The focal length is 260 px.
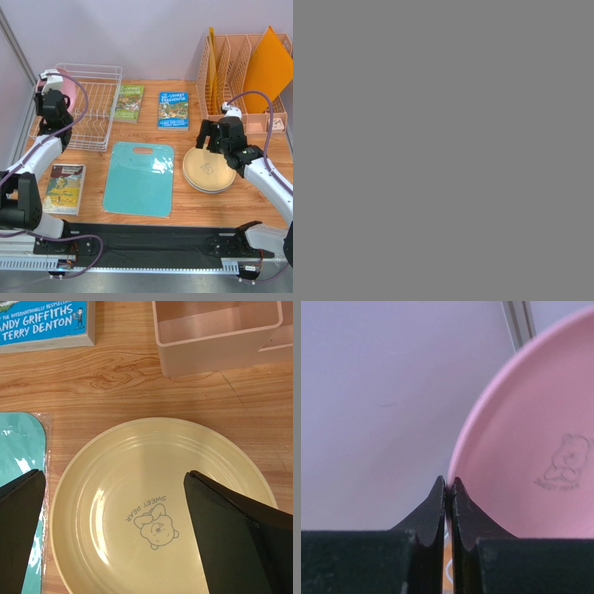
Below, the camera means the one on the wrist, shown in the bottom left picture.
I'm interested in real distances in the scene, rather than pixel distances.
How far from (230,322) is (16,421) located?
0.844 feet

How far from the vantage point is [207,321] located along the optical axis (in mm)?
275

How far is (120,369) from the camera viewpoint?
286 mm

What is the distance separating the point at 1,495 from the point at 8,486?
1.2cm

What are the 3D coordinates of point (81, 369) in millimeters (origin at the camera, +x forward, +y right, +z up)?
(290, -74, 88)

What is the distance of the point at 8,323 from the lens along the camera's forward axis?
276 mm

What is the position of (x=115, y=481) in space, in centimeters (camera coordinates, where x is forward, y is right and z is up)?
(27.8, -3.4, -3.7)

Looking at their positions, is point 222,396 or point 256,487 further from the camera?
point 222,396

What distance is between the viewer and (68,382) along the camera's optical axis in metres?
0.292

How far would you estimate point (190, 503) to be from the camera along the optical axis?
144 millimetres

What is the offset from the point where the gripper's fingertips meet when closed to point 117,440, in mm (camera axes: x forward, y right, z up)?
(105, -9, 24)

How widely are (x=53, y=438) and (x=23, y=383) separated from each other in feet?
0.256

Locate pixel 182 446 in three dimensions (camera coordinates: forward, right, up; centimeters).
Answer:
(26.0, 3.3, 0.1)

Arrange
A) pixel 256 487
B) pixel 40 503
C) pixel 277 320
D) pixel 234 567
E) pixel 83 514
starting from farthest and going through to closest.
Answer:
pixel 83 514 → pixel 256 487 → pixel 277 320 → pixel 40 503 → pixel 234 567

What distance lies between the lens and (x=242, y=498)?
0.104m

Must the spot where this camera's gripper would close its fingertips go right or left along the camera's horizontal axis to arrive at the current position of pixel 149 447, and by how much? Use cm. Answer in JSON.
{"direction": "right", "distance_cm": 2.2}

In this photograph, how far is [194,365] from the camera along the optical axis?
245 mm

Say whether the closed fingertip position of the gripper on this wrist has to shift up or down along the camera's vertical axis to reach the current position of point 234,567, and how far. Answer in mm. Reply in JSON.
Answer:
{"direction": "down", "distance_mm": 24}

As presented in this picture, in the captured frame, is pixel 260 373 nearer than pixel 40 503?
No

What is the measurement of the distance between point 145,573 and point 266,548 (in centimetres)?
22.0

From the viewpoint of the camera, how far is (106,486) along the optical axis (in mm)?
276

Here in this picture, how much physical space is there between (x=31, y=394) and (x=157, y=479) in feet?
0.582

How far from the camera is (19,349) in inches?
11.46

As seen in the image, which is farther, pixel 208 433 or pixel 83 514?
pixel 83 514

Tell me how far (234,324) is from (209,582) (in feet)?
0.802

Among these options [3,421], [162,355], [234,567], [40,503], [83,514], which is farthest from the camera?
[3,421]

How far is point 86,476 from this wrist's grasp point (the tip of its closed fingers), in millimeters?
122
